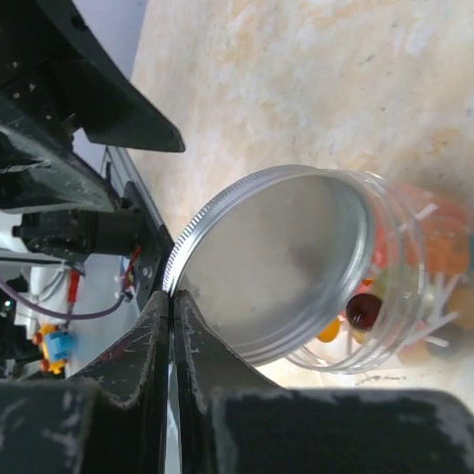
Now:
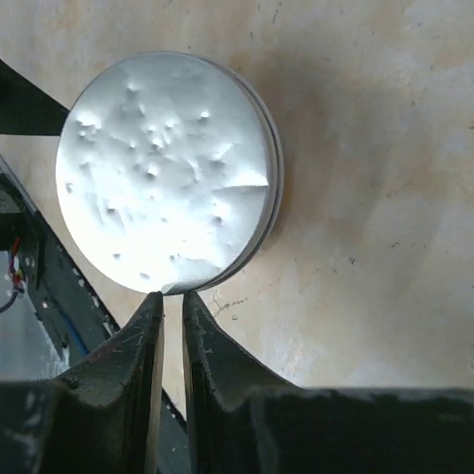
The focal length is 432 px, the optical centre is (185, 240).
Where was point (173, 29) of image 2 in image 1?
[366, 87]
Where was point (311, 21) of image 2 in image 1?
out of view
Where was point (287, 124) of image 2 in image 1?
out of view
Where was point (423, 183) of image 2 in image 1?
out of view
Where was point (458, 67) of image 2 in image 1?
out of view
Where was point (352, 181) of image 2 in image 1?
out of view
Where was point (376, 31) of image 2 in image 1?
out of view
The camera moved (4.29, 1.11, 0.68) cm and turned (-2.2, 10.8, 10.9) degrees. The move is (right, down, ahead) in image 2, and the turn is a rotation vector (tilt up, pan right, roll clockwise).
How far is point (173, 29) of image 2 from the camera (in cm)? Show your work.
Match in image 1: (366, 87)
Lens distortion: small
With the camera's turn undone = (366, 87) rotated by (2.2, -10.8, -10.9) degrees = (247, 54)
Shift in x = 247 - 173 = 74 px
Pixels from centre = 247 - 185 = 62 px
Depth = (focal length · move right - pixels from centre · move ahead) / shift = (432 · 4.29 - 62 · 0.68) / 74 = (1853.28 - 42.16) / 74 = 1811.12 / 74 = 24.5 cm
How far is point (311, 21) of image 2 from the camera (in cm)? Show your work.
Match in image 1: out of view, so can't triangulate
Depth by eye ≈ 16.5 cm
